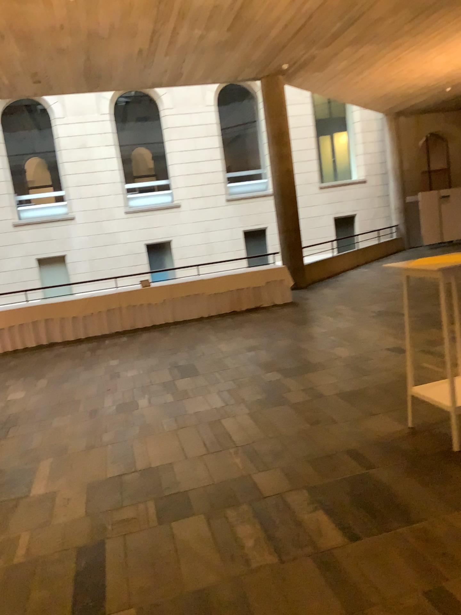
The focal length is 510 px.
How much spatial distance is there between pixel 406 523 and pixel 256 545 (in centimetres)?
74

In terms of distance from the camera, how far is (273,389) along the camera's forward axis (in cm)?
477

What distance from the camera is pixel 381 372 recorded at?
4.74m

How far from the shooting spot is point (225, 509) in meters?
2.86

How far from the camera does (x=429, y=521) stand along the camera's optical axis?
2.50 m

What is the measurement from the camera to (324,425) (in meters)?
3.81

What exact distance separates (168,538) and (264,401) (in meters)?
1.98

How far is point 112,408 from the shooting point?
4871mm

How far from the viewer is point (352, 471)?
3.09 m

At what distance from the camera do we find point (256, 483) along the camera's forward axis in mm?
3105

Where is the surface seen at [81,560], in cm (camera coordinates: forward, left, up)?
(259, 75, -132)

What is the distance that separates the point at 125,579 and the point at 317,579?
90 cm

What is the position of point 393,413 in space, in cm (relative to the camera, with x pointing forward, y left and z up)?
(384, -124, -85)

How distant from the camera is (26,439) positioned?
4352 mm

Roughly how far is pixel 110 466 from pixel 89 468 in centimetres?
16

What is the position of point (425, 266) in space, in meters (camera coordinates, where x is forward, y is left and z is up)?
(3.26, -1.25, 0.22)
